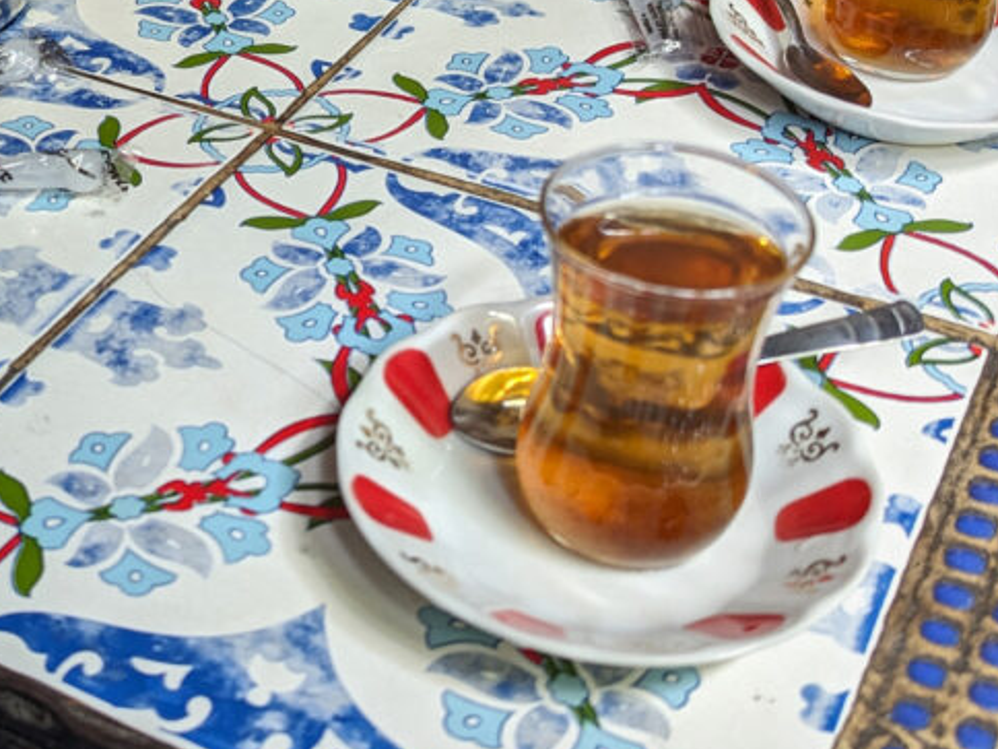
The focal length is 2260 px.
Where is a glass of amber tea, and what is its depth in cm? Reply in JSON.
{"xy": [652, 349], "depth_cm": 45.1}
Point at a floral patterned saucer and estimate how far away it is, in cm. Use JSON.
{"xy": [576, 595], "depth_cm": 45.9}
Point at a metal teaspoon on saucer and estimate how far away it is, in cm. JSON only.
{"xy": [510, 384], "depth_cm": 50.6}
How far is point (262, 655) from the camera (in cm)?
45.9
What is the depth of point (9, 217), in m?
0.59
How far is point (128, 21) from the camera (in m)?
0.69
